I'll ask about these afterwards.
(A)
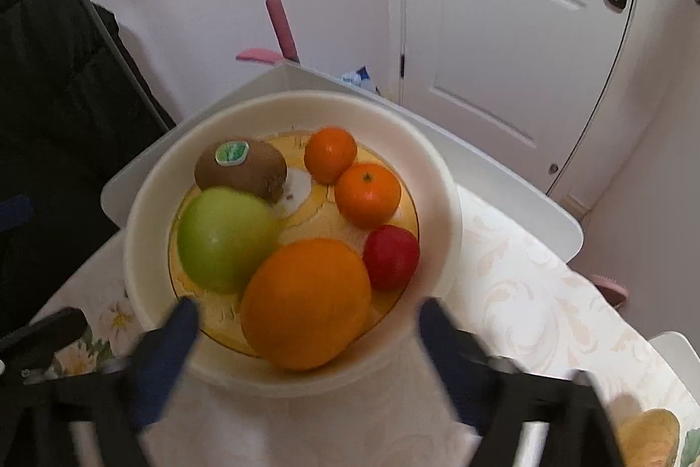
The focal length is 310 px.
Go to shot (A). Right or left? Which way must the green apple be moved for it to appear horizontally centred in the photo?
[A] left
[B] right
B

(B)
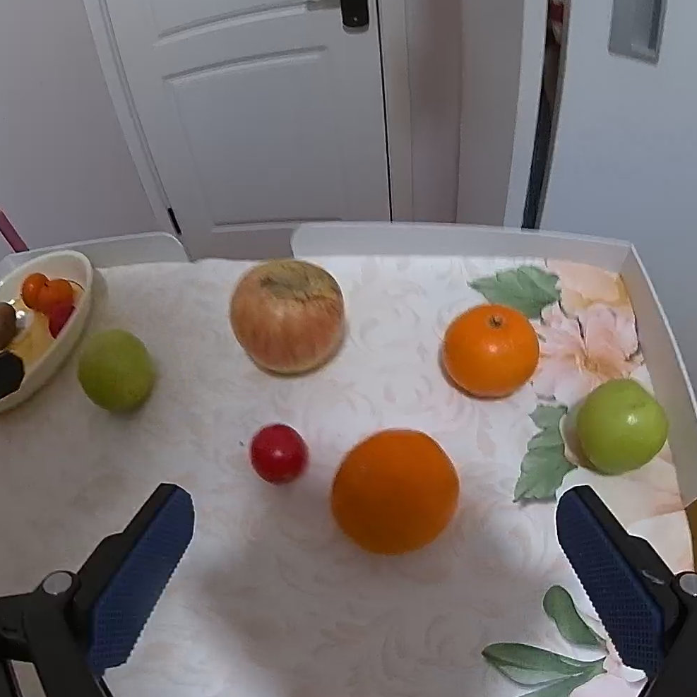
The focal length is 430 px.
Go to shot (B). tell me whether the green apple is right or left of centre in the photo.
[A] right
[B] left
A

